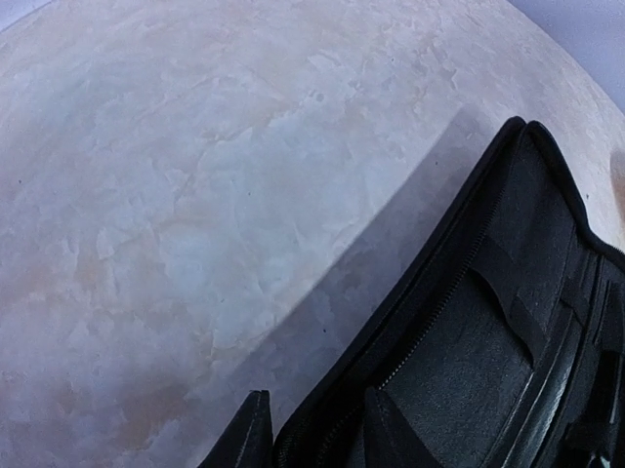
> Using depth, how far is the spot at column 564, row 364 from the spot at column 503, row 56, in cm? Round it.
Approx. 28 cm.
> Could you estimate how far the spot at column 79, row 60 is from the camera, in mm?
Approx. 153 mm.
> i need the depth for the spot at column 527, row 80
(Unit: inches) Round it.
Approx. 10 in.
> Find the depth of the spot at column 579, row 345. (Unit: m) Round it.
Approx. 0.15 m.
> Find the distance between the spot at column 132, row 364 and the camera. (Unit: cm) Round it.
Approx. 11 cm.
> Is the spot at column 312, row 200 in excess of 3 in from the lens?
Yes.
